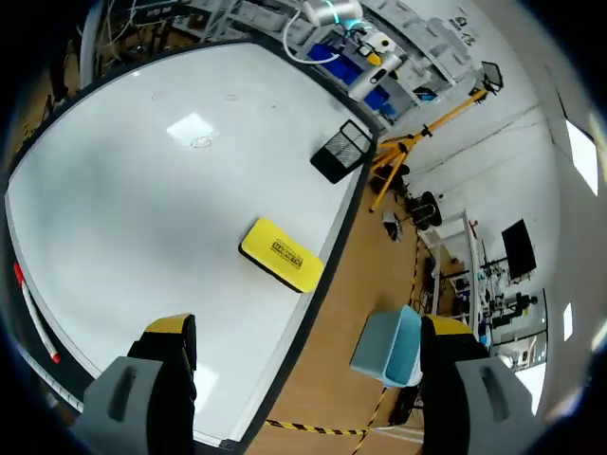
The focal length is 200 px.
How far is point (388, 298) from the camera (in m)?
1.600
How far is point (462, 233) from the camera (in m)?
1.952
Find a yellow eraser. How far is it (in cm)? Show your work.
Location: (266, 245)
Edges: (249, 232), (317, 282)
Apparent span = sqrt((317 - 249)^2 + (282 - 232)^2) = 84 px
Real span: about 10.7 cm
Distance from the camera = focal length * real span / apparent span = 200 * 10.7 / 84 = 25.5 cm
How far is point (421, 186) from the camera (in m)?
2.422
